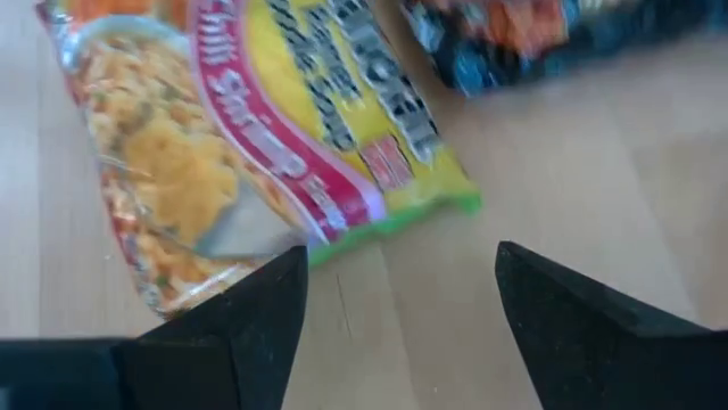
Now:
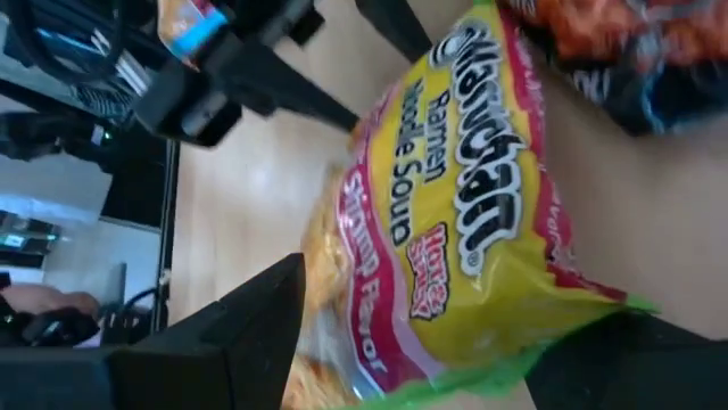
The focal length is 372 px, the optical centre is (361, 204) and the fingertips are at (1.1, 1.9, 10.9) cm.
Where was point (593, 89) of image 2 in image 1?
[429, 37]
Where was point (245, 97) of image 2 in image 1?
out of view
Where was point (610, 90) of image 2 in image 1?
[441, 43]
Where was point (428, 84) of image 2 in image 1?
out of view
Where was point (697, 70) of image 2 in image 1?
[494, 51]
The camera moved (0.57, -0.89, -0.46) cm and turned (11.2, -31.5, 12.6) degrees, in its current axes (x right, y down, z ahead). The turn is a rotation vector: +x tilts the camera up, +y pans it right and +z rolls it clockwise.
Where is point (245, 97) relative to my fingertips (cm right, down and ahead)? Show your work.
Same point in image 1: out of view, so can't triangulate
Depth ≈ 18.3 cm
Right of the camera = (x − centre x) × depth / focal length = (245 − 361) × 18.3 / 372 = -5.7 cm
Down from the camera = (y − centre y) × depth / focal length = (97 − 204) × 18.3 / 372 = -5.3 cm
Offset = (right, down, depth) − fingertips = (-5.7, -5.3, 18.3) − (1.1, 1.9, 10.9) = (-6.8, -7.2, 7.4) cm
Would the fingertips close on that exact spot? no
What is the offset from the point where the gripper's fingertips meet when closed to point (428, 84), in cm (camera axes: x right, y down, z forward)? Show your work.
Same point in image 1: out of view, so can't triangulate
Depth ≈ 11.4 cm
Right of the camera = (x − centre x) × depth / focal length = (428 − 361) × 11.4 / 372 = 2.1 cm
Down from the camera = (y − centre y) × depth / focal length = (84 − 204) × 11.4 / 372 = -3.7 cm
Offset = (right, down, depth) − fingertips = (2.1, -3.7, 11.4) − (1.1, 1.9, 10.9) = (1.0, -5.6, 0.5) cm
Would the fingertips close on that exact spot? no
